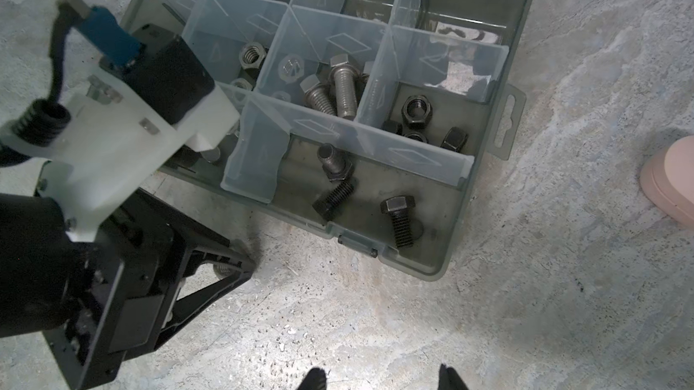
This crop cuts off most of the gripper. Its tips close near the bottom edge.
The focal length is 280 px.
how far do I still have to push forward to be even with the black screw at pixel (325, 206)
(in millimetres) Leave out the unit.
127
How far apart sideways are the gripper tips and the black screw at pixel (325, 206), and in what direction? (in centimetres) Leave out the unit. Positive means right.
-3.7
